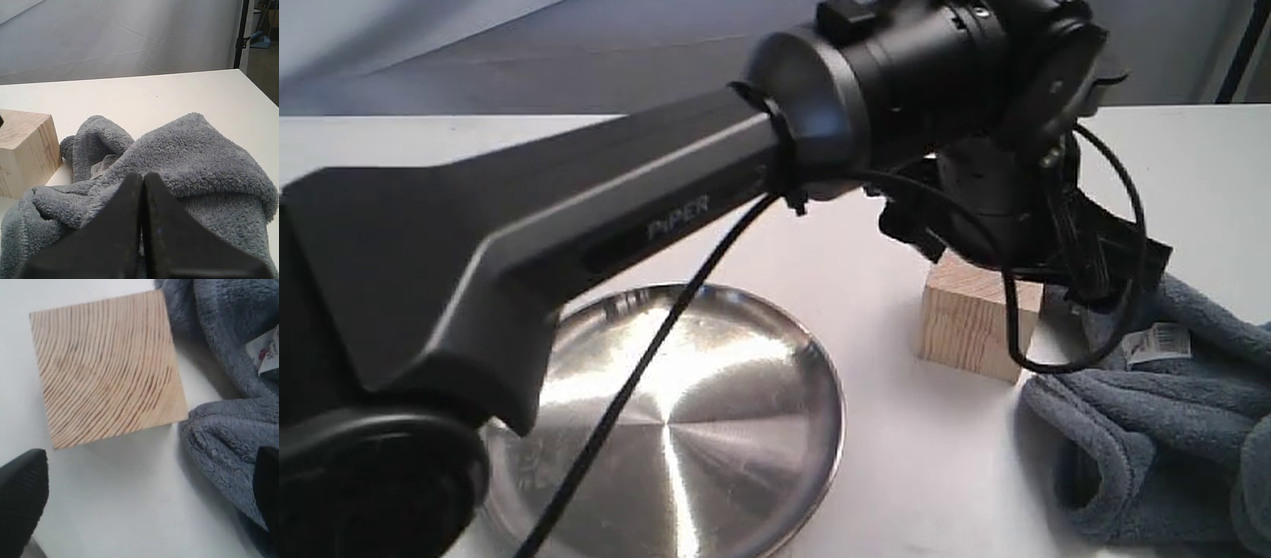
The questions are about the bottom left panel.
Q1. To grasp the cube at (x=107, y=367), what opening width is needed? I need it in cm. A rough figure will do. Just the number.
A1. 8

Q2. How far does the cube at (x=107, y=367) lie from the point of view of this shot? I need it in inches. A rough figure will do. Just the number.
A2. 7

